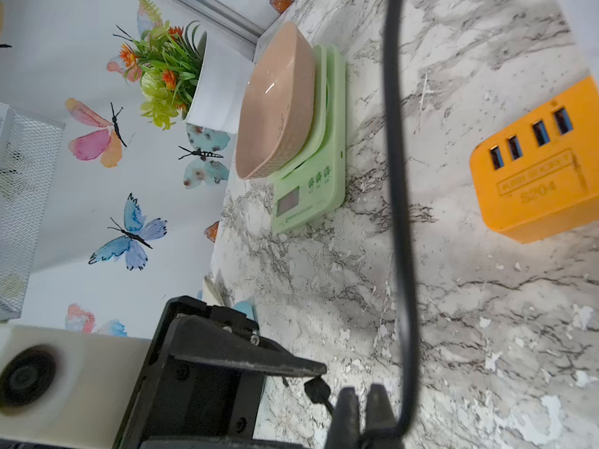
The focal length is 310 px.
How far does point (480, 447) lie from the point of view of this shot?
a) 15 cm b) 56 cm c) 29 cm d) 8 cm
a
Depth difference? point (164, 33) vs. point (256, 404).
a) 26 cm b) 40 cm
a
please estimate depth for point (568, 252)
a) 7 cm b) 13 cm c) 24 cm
b
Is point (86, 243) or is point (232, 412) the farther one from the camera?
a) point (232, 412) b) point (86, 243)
b
